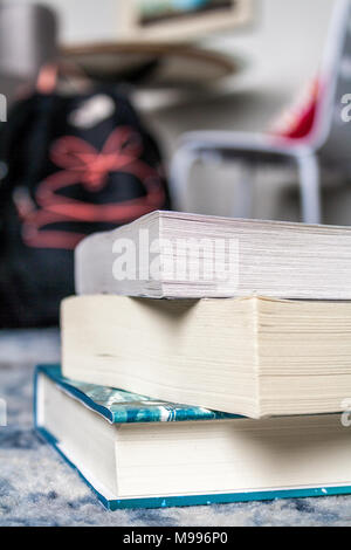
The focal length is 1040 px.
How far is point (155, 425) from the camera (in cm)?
160.4
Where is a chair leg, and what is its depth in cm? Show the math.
Pixel: (310, 188)
Edge pixels: (308, 156), (312, 222)
Size in pixels = √((312 - 308)² + (222 - 156)²) = 66 px
Real size ≈ 19.0 cm
Distance = focal length · real size / size in pixels = 1040 · 19.0 / 66 = 299.4 cm
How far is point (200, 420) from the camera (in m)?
1.61
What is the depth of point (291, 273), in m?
1.62
